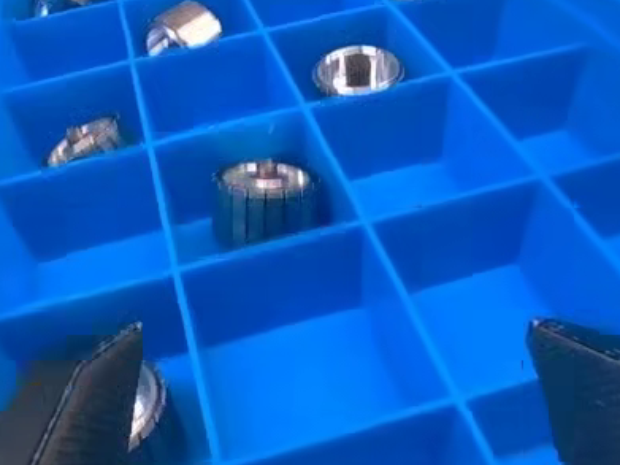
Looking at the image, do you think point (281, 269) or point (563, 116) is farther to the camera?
point (563, 116)

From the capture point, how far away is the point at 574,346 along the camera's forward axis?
8.9 centimetres

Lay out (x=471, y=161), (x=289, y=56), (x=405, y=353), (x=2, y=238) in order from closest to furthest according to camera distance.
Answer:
(x=405, y=353) < (x=2, y=238) < (x=471, y=161) < (x=289, y=56)

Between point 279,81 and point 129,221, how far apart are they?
0.245ft

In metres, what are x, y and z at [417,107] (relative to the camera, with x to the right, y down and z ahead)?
(0.036, -0.042, 0.216)

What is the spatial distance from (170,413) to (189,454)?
1.7 cm

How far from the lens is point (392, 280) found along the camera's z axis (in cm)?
15.1

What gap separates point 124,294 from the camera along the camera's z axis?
15.6cm

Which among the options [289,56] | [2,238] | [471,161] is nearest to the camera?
[2,238]

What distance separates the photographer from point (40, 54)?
0.272 meters

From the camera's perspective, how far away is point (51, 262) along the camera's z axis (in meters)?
0.203

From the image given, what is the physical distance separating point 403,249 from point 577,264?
4.5 centimetres

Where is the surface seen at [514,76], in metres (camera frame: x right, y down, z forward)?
(0.070, -0.053, 0.220)

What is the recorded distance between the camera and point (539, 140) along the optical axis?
235mm

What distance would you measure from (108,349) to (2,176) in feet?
0.456

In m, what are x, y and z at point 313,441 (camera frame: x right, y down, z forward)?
(0.001, 0.043, 0.124)

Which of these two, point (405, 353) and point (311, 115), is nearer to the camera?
point (405, 353)

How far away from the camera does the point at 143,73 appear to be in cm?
23.6

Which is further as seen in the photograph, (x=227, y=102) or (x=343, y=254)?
(x=227, y=102)

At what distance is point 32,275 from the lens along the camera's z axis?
19.5 centimetres

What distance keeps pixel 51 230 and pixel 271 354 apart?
8.7 cm

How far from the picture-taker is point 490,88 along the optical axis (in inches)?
8.66

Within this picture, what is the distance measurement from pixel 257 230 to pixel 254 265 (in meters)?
0.025
